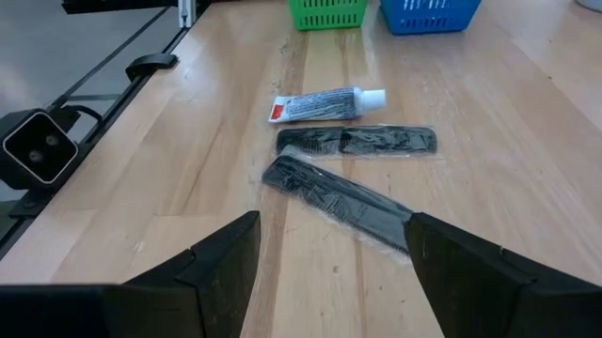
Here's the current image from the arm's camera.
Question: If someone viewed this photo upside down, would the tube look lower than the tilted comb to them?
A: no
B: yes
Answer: B

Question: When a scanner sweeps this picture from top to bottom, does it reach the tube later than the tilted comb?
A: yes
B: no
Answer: B

